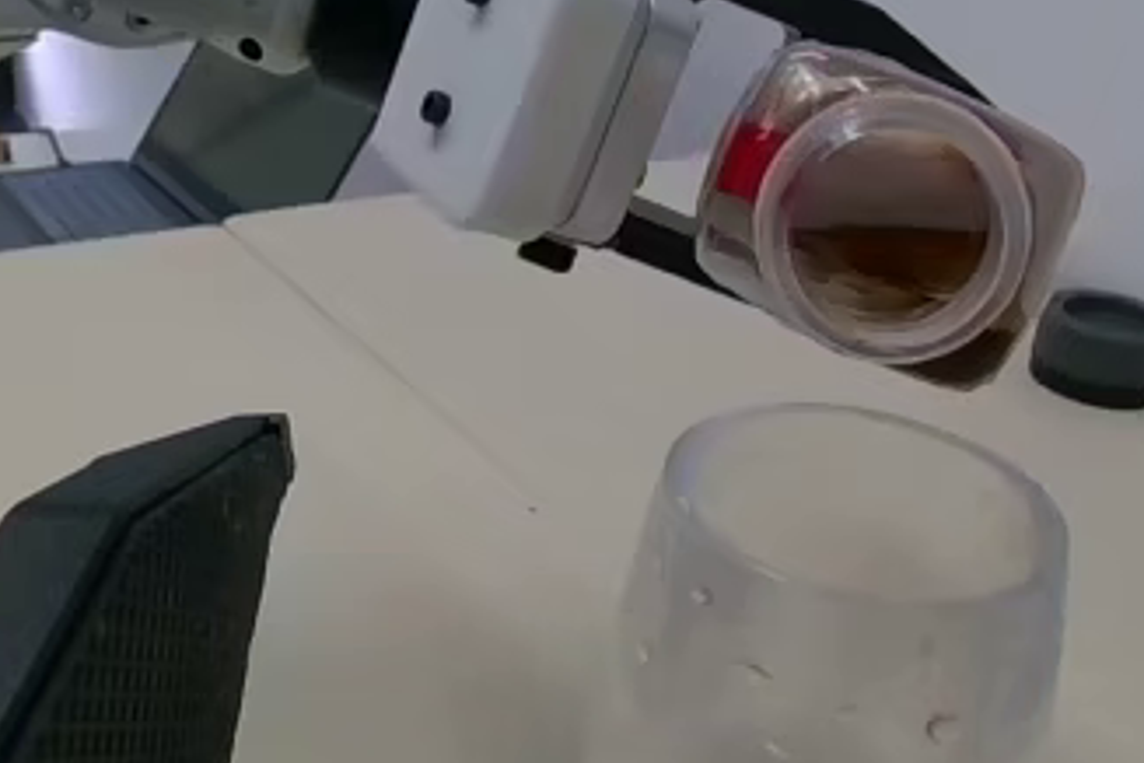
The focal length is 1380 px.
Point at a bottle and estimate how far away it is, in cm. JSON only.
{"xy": [879, 208], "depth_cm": 21.4}
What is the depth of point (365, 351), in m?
0.62
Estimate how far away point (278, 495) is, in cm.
10.0
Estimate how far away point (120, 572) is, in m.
0.07
